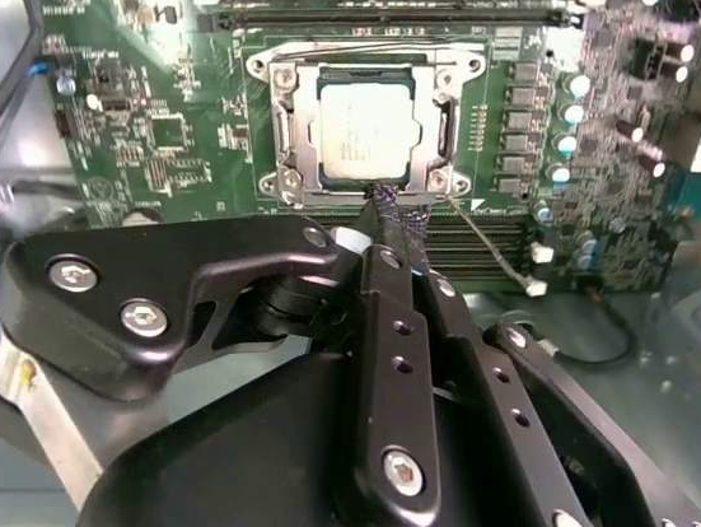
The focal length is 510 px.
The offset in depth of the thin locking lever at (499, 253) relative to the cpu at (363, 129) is 1.5 in.
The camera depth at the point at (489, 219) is 10.0 in.
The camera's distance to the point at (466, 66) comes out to 8.5 in.
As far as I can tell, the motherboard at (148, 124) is 9.2 in from the camera.
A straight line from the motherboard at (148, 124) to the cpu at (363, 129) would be 3.9 in long.
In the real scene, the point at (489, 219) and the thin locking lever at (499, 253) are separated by 0.8 in, point to point.
